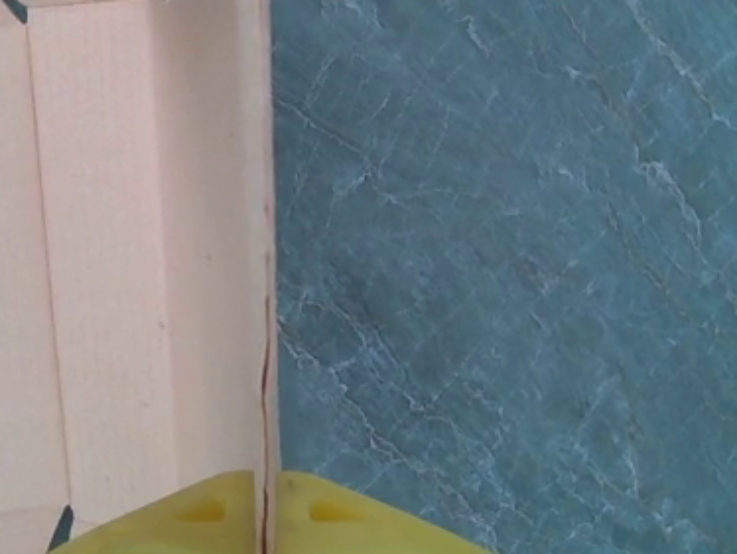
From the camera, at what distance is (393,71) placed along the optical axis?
272 millimetres

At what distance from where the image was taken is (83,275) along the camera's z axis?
200mm

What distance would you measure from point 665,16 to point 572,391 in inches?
6.03

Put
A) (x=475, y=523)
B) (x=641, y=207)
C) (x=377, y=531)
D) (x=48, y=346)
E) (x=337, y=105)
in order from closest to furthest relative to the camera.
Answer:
(x=377, y=531), (x=48, y=346), (x=337, y=105), (x=475, y=523), (x=641, y=207)

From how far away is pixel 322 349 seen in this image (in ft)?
0.870

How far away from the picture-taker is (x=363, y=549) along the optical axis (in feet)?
0.244

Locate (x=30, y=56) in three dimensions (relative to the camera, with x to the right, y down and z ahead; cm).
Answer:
(-8.6, -5.6, 18.4)

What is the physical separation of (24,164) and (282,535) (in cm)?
15.0

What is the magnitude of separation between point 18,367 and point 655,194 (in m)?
0.244

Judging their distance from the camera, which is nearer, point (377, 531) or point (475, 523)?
point (377, 531)

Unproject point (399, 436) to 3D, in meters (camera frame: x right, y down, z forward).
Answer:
(0.010, 0.055, 0.278)

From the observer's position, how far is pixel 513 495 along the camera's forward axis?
11.65 inches

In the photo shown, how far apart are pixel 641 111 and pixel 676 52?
3.1cm

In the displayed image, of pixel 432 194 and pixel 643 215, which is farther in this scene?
pixel 643 215

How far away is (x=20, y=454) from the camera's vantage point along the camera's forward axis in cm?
20.6

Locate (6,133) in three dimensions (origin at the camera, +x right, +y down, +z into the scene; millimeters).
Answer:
(-93, -37, 187)

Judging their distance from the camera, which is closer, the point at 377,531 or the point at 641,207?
the point at 377,531

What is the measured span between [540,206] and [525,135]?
2.7 centimetres

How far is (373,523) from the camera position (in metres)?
0.079

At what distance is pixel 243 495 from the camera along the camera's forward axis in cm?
8.5

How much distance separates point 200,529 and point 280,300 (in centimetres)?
18.3

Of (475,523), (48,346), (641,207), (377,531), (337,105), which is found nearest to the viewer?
(377,531)

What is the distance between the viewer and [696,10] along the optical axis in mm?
322
